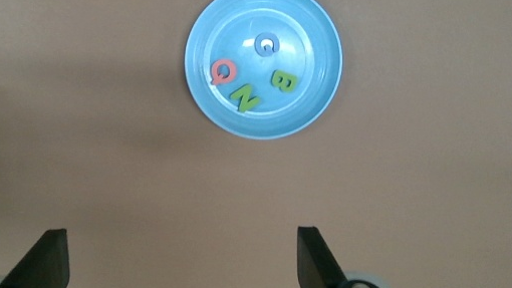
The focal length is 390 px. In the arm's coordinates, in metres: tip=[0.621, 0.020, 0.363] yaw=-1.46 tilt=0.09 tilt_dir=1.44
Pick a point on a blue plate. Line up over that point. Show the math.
Blue plate: at (264, 48)
Going straight down, the gripper lands at: (221, 113)
Error right in the picture ≈ 0.057 m
Error up in the picture ≈ 0.083 m
Picture right, in the arm's axes = (cos(yaw), sin(yaw)) = (cos(-1.46), sin(-1.46)) = (0.111, -0.994)
Picture up, in the arm's axes = (-sin(yaw), cos(yaw)) = (0.994, 0.111)
Move = error right · picture right + error up · picture up = 0.057 · (0.111, -0.994) + 0.083 · (0.994, 0.111) = (0.089, -0.047) m
New position = tip + move = (0.621, 0.020) + (0.089, -0.047) = (0.710, -0.027) m
Length of the move = √(0.089² + (-0.047)²) = 0.101 m
Lined up before moving (within 0.02 m)? 0.101 ≥ 0.02, so no
